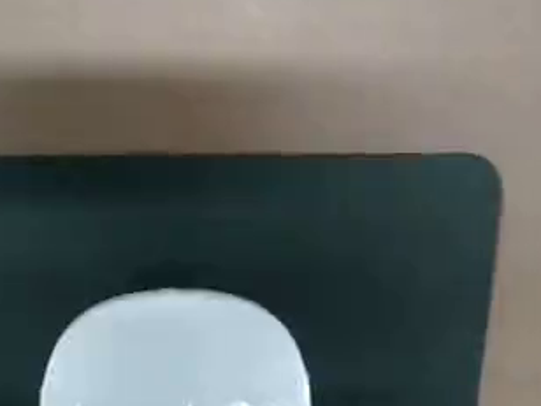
What's the 3D distance the surface at column 185, row 391 to the surface at column 482, row 113? Measure in centimeters. Reply in plain English.
=> The straight-line distance between the surface at column 185, row 391 and the surface at column 482, row 113 is 10.5 cm.
Are the camera and the surface at column 106, row 326 separated by more than 30 cm? True or false?
=> false
What's the straight distance from the surface at column 332, row 102 over to the surface at column 215, row 92? Measure in centimeters. Reply in plain English.
=> The straight-line distance between the surface at column 332, row 102 and the surface at column 215, row 92 is 2.9 cm.
I want to know how far the surface at column 331, row 69 is from the surface at column 501, row 173. Measure in centimeters. Reply in plain English.
=> The 3D distance between the surface at column 331, row 69 and the surface at column 501, row 173 comes to 5.3 cm.
If I'm looking through this camera, how far away is the surface at column 482, row 113? Measure in centimeters. Reply in plain English.
=> The surface at column 482, row 113 appears at a camera distance of 17.7 cm.
Find the depth of the surface at column 501, row 173. Measure in centimeters. Reply in plain English.
=> The camera is separated from the surface at column 501, row 173 by 18.1 cm.
How far does the surface at column 185, row 391 lie from the point of view of this shot? Measure in centimeters. Reply in plain English.
=> In this image, the depth of the surface at column 185, row 391 is roughly 12.4 cm.
